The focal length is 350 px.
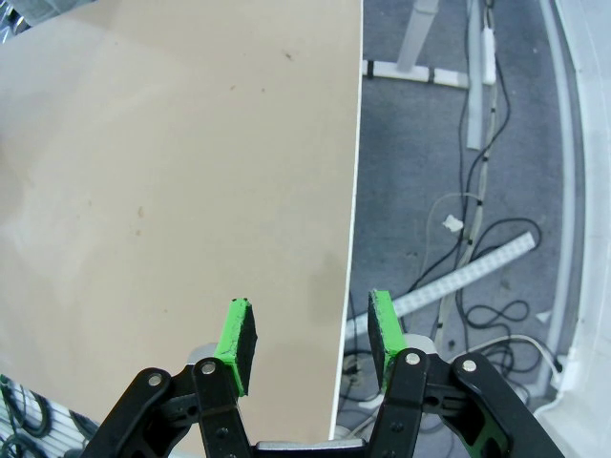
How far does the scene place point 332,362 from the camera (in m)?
0.325

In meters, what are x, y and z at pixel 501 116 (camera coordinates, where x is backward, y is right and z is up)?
(-1.117, 0.743, 0.452)

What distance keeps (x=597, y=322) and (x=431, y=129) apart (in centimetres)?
96.7

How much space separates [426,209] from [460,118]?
14.57 inches

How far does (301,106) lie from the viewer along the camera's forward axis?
32.3 centimetres

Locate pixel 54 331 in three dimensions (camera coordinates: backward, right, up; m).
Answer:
(-0.365, -0.336, -0.128)

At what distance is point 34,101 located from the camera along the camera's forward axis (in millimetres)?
366

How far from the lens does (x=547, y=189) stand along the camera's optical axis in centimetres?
109.8

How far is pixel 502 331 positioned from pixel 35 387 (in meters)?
1.384

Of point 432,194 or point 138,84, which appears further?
point 432,194

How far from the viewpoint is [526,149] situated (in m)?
1.107

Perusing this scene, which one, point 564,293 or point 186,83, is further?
point 564,293

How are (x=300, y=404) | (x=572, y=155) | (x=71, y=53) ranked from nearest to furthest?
(x=300, y=404), (x=71, y=53), (x=572, y=155)

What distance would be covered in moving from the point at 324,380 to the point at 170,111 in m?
0.325

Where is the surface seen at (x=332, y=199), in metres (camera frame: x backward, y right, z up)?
(-0.321, 0.025, 0.034)

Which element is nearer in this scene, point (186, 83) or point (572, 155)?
point (186, 83)

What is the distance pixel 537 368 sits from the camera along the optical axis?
1.107 m

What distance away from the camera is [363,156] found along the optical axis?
1183 mm

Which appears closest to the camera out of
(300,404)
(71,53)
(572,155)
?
(300,404)

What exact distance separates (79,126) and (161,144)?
13.6 cm

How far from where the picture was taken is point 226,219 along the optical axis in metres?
0.333

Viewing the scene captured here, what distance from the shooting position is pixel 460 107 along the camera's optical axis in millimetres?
1137

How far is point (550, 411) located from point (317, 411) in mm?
1368
